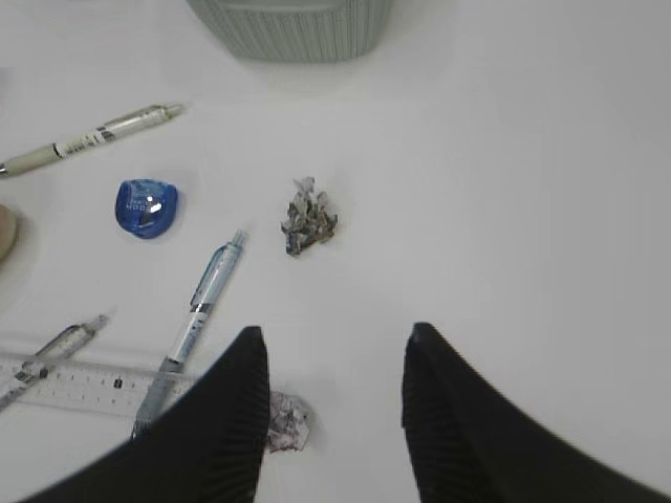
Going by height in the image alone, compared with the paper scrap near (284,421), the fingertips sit higher.
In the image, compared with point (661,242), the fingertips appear lower.
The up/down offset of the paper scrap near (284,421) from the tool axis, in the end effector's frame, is 6 in down.
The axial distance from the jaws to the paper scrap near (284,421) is 5 in.
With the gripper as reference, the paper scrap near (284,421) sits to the left.
